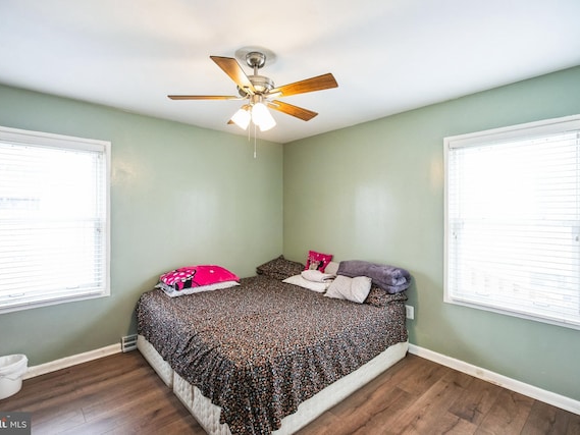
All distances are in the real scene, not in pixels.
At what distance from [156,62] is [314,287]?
8.38 ft

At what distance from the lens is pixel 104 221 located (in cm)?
294

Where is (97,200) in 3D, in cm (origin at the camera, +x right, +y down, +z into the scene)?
(-189, -17, 292)

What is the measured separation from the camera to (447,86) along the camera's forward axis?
2504 millimetres

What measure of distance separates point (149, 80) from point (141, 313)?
2.17 meters

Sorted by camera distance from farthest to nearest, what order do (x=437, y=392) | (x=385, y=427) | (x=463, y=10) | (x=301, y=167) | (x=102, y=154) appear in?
(x=301, y=167) > (x=102, y=154) > (x=437, y=392) > (x=385, y=427) > (x=463, y=10)

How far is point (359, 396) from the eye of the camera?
2366mm

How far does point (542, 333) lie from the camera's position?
2.34 meters

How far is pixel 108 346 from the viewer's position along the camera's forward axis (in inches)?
117

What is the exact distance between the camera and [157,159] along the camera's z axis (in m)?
3.30

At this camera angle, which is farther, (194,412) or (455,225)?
(455,225)

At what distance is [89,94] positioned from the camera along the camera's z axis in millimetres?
2632

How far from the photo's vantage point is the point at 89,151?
2849mm

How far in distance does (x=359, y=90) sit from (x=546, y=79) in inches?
54.3

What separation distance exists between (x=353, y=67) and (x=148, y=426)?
2.86 meters

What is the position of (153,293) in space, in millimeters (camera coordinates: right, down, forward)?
(-1411, 789, 3081)

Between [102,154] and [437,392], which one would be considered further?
[102,154]

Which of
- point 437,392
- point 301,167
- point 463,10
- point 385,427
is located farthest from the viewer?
point 301,167

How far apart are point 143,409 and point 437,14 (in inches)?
124

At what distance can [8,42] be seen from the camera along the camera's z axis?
6.00ft

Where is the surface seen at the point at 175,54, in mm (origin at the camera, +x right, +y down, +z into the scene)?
(-757, -1077, 1979)

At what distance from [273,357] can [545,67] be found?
277 centimetres

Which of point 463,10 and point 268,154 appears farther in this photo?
point 268,154
